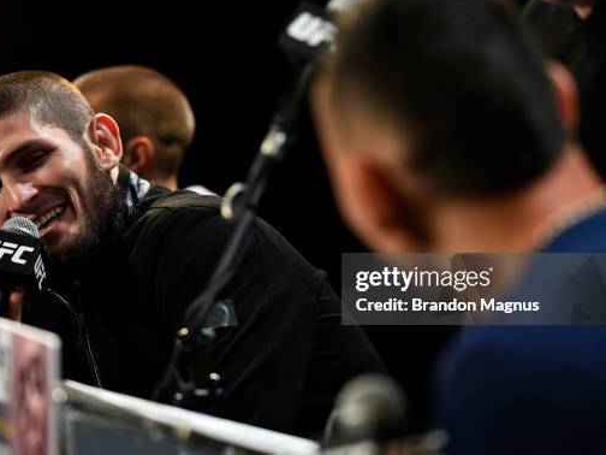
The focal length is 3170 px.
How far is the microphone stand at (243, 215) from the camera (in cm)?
285.2
